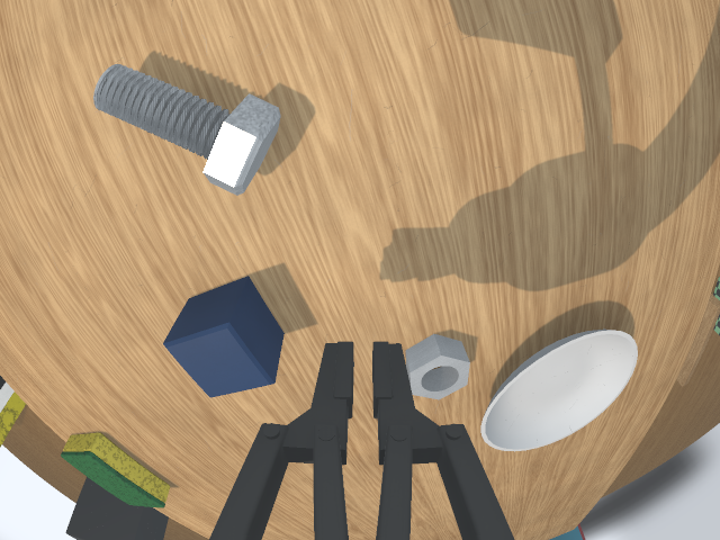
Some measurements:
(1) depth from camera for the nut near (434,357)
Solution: 166 mm
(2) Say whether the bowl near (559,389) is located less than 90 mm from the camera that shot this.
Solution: no
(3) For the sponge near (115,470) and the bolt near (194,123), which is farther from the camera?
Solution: the sponge
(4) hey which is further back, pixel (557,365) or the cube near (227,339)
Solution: pixel (557,365)
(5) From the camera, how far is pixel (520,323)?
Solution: 180 mm
